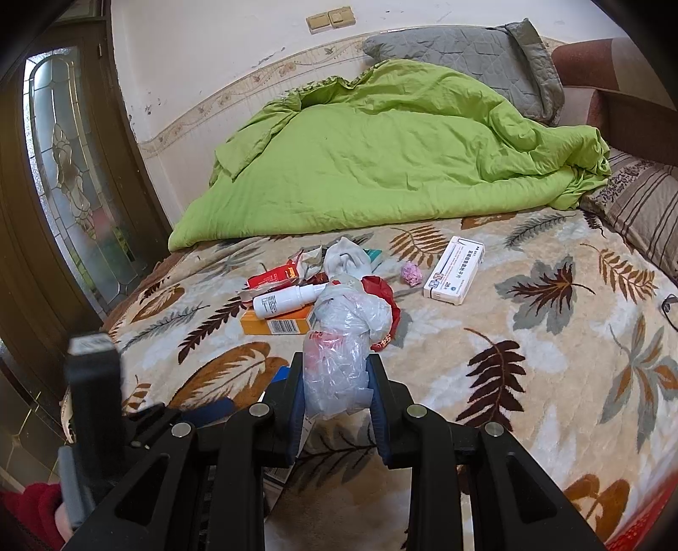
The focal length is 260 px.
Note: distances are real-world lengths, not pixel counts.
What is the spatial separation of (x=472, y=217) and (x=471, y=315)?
0.961 ft

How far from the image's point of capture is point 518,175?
1.426 ft

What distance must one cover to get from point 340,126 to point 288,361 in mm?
634

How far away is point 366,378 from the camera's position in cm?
11.0

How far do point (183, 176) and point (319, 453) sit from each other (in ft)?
4.31

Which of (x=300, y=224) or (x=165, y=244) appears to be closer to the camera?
(x=300, y=224)

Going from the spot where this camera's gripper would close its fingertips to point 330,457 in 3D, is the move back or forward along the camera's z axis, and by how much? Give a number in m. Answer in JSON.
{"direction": "forward", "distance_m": 0.050}

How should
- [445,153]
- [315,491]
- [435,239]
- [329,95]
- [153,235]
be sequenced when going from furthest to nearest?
[153,235] > [329,95] > [445,153] > [435,239] > [315,491]

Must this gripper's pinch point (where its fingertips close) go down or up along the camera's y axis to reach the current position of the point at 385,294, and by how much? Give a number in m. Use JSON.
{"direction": "up", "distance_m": 0.036}

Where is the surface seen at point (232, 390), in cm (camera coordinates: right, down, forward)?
(-11.4, 10.9, 26.2)

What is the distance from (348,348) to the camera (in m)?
0.12

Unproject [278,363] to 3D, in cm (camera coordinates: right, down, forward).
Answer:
(-6.4, 8.0, 28.9)

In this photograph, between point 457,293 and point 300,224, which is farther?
point 300,224

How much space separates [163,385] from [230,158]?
26.62 inches

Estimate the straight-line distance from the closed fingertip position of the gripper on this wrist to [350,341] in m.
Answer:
0.02

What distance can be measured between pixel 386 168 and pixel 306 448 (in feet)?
1.86

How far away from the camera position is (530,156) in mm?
398

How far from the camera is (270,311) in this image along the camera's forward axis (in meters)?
0.31

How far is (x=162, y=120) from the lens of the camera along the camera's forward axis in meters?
0.85

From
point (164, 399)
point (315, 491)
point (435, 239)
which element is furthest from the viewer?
point (435, 239)

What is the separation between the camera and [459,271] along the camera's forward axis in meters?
0.31

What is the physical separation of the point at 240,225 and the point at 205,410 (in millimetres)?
541

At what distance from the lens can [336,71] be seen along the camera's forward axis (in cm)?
68.0

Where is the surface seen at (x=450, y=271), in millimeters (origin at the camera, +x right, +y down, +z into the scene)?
(151, -29, 315)

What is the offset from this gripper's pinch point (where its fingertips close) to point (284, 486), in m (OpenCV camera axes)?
(-0.041, 0.118, 0.035)

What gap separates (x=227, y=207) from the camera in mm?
642

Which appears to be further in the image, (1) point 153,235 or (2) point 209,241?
(1) point 153,235
